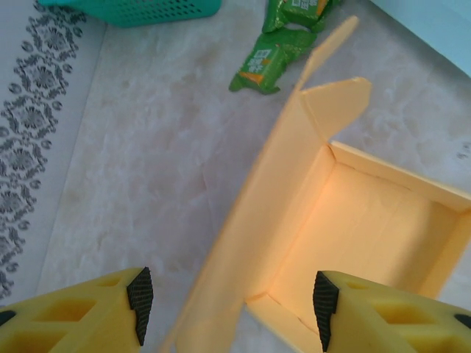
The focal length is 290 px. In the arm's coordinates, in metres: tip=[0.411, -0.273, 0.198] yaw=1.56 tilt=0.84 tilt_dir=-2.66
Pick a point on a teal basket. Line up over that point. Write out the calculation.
Teal basket: pixel (118, 12)
Spot straight below the gripper: (330, 266)
Error right in the picture ~ -0.239 m
Error up in the picture ~ 0.326 m
Picture right, in the arm's axes = (cos(yaw), sin(yaw)) = (cos(1.56), sin(1.56)) = (0.011, 1.000)
Picture up, in the arm's axes = (-sin(yaw), cos(yaw)) = (-1.000, 0.011)
Move = error right * picture right + error up * picture up = -0.239 * (0.011, 1.000) + 0.326 * (-1.000, 0.011) = (-0.329, -0.235) m
New position = tip + move = (0.411, -0.273) + (-0.329, -0.235) = (0.082, -0.508) m
Distance to move = sqrt((-0.329)**2 + (-0.235)**2) = 0.404 m
Lined up before moving (within 0.02 m)? 0.404 >= 0.02, so no
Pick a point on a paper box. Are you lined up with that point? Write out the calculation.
Paper box: pixel (321, 205)
Spot straight below the gripper: (330, 266)
Error right in the picture ~ -0.004 m
Error up in the picture ~ 0.053 m
Picture right, in the arm's axes = (cos(yaw), sin(yaw)) = (cos(1.56), sin(1.56)) = (0.011, 1.000)
Picture up, in the arm's axes = (-sin(yaw), cos(yaw)) = (-1.000, 0.011)
Move = error right * picture right + error up * picture up = -0.004 * (0.011, 1.000) + 0.053 * (-1.000, 0.011) = (-0.053, -0.003) m
New position = tip + move = (0.411, -0.273) + (-0.053, -0.003) = (0.358, -0.276) m
Distance to move = sqrt((-0.053)**2 + (-0.003)**2) = 0.053 m
Lined up (within 0.02 m)? 0.053 >= 0.02, so no
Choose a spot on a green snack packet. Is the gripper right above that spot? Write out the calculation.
Green snack packet: pixel (278, 48)
Spot straight below the gripper: (330, 266)
Error right in the picture ~ -0.028 m
Error up in the picture ~ 0.212 m
Picture right, in the arm's axes = (cos(yaw), sin(yaw)) = (cos(1.56), sin(1.56)) = (0.011, 1.000)
Picture up, in the arm's axes = (-sin(yaw), cos(yaw)) = (-1.000, 0.011)
Move = error right * picture right + error up * picture up = -0.028 * (0.011, 1.000) + 0.212 * (-1.000, 0.011) = (-0.212, -0.026) m
New position = tip + move = (0.411, -0.273) + (-0.212, -0.026) = (0.199, -0.299) m
Distance to move = sqrt((-0.212)**2 + (-0.026)**2) = 0.214 m
Lined up (within 0.02 m)? 0.214 >= 0.02, so no
